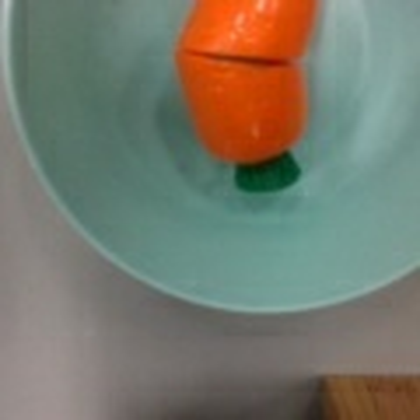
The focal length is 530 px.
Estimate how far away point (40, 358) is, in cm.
21.2
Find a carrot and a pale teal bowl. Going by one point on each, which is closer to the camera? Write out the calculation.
Carrot: at (264, 29), depth ≈ 13.3 cm
Pale teal bowl: at (99, 106), depth ≈ 15.9 cm
Comparison: 13.3 < 15.9
Closer to the camera: carrot
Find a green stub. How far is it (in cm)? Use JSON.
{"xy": [281, 173], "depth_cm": 16.1}
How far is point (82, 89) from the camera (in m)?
0.152
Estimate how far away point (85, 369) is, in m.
0.215
